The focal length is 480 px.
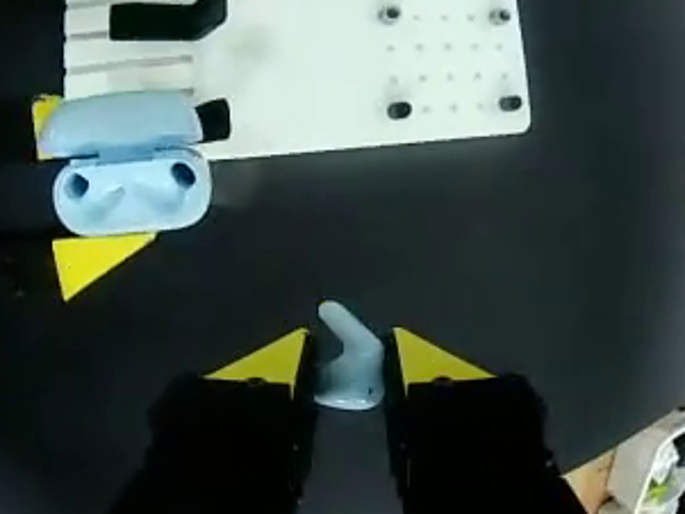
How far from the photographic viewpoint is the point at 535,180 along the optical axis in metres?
0.321

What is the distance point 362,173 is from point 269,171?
0.057 metres

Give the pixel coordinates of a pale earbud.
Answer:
[347, 365]

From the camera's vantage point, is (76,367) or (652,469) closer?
(76,367)

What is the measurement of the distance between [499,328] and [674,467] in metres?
1.543

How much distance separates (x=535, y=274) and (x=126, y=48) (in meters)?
0.313

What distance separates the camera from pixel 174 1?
0.773 feet

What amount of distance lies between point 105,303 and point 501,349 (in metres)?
0.273

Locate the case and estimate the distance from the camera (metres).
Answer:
(128, 189), 0.128 metres

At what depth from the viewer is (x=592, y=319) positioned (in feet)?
1.186

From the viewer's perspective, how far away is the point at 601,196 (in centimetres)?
33.9

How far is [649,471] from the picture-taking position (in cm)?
121.0

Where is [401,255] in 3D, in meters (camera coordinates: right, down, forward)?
(0.038, 0.000, 0.308)

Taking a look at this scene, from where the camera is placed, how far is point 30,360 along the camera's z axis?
264mm

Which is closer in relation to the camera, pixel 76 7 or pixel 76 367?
pixel 76 7

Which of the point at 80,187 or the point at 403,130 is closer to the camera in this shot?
the point at 80,187

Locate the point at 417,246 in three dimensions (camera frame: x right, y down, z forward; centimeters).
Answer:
(4.8, -0.6, 30.9)

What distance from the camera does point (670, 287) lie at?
0.383 meters

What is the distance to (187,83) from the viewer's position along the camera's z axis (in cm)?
24.9
